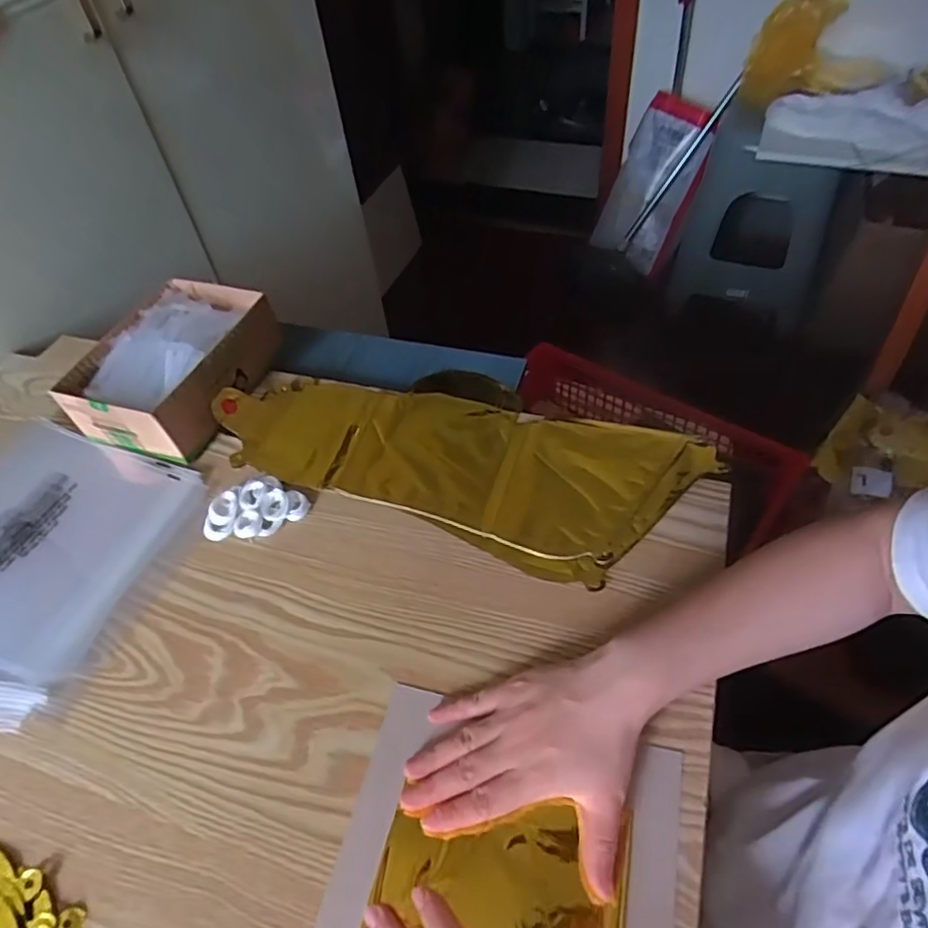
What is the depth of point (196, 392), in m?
0.579
